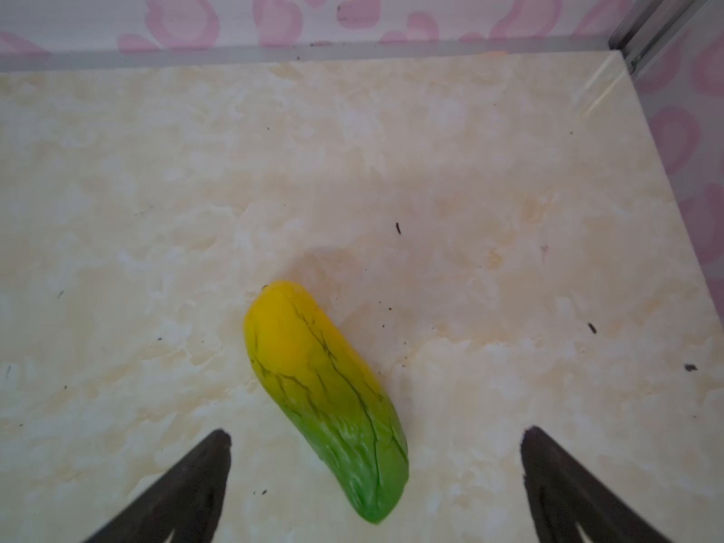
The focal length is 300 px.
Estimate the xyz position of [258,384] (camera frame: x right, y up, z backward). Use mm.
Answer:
(-63, -65, -190)

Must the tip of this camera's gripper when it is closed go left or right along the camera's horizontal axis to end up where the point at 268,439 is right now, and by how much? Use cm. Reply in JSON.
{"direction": "left", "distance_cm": 5.8}

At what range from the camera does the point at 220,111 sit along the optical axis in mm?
240

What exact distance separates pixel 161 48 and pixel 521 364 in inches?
14.62

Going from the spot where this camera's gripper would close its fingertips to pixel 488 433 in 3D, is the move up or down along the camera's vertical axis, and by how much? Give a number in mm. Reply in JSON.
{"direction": "down", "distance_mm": 42}

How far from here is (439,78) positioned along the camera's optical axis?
251mm

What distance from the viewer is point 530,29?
0.900ft

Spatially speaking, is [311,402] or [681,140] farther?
[681,140]

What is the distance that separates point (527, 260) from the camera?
0.694 feet

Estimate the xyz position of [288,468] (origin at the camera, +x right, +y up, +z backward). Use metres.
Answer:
(-0.042, -0.107, -0.179)

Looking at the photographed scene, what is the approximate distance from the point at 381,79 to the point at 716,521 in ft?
1.166

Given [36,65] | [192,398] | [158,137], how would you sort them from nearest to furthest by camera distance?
1. [192,398]
2. [158,137]
3. [36,65]

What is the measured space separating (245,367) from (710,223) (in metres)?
0.390

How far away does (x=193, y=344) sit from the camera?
0.196 m

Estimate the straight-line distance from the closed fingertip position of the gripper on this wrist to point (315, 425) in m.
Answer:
0.063

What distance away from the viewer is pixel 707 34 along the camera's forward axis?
0.790 feet

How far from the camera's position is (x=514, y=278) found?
0.208m

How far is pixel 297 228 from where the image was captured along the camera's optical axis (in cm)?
21.6

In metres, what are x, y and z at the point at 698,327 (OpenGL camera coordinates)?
(0.233, -0.036, -0.200)

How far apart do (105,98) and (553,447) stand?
340mm

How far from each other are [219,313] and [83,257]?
0.098 metres

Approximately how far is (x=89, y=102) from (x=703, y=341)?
0.473 meters

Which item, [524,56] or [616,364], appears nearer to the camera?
[616,364]

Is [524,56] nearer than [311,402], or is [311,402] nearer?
[311,402]

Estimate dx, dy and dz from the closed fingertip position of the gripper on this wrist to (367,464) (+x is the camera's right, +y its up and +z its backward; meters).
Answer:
(0.000, -0.036, -0.051)

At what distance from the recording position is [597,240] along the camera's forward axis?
0.216 m

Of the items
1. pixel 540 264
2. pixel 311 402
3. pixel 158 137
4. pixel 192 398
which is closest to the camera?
pixel 311 402
